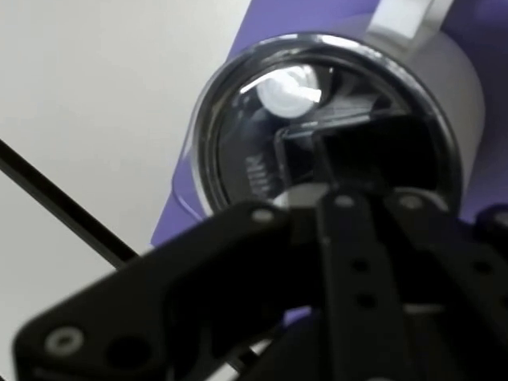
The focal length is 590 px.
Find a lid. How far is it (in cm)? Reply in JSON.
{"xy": [319, 117], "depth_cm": 18.4}
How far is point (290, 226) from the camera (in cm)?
12.5
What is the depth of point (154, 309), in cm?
9.3
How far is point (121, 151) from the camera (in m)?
0.346
